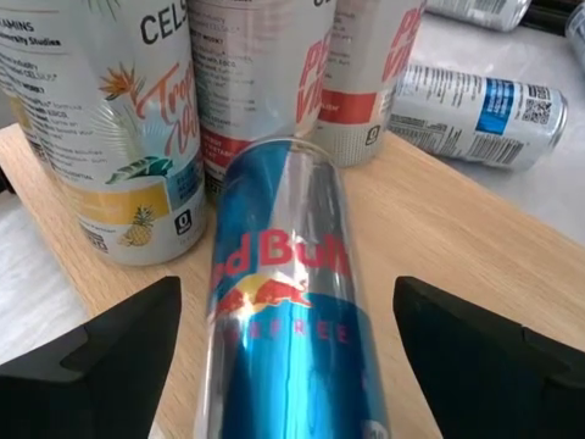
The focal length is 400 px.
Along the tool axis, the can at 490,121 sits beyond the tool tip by 16.0 centimetres.
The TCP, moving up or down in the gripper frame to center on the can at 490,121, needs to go 3.1 centimetres up.
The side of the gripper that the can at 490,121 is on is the right.
